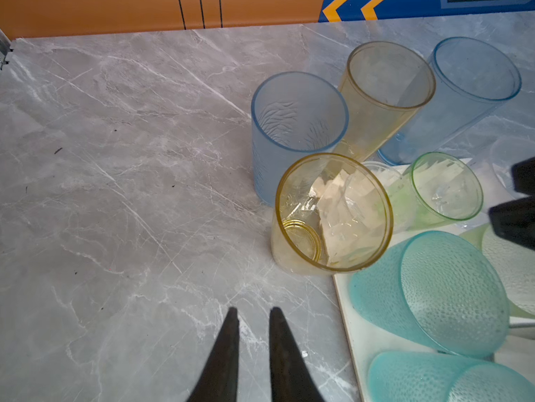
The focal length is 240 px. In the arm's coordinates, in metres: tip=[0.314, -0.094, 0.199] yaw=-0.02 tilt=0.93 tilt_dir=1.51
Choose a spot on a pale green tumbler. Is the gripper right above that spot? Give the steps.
Pale green tumbler: at (528, 283)
Where the gripper would land: (243, 317)
Offset right in the picture ≈ 0.225 m
Offset up in the picture ≈ 0.021 m
Picture right, in the arm's axes = (cos(yaw), sin(yaw)) = (cos(-0.02), sin(-0.02)) = (1.000, -0.020)
Picture up, in the arm's axes = (-sin(yaw), cos(yaw)) = (0.020, 1.000)
Move = offset right · picture right + offset up · picture up = 0.225 · (1.000, -0.020) + 0.021 · (0.020, 1.000) = (0.225, 0.017) m
New position = tip + move = (0.314, -0.094) + (0.225, 0.017) = (0.539, -0.077) m
Length of the move = √(0.225² + 0.017²) = 0.226 m
Lined up (within 0.02 m)? 0.226 ≥ 0.02, so no
